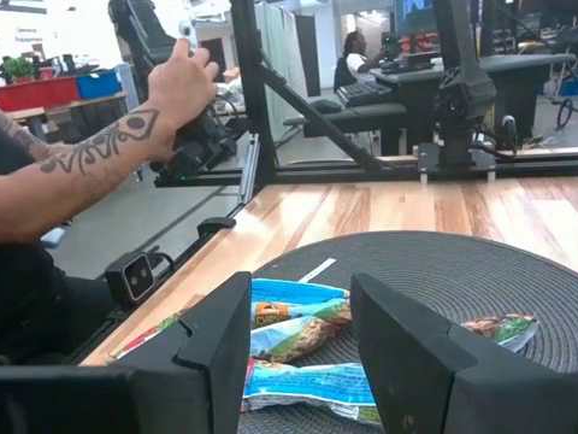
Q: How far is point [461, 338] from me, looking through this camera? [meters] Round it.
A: 0.07
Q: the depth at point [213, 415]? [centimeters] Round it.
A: 6
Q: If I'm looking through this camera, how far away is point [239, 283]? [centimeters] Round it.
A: 10
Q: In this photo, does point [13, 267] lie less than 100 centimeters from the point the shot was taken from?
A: yes
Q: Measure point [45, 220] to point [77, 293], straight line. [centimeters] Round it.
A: 29
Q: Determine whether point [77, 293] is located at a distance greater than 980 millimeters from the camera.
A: no
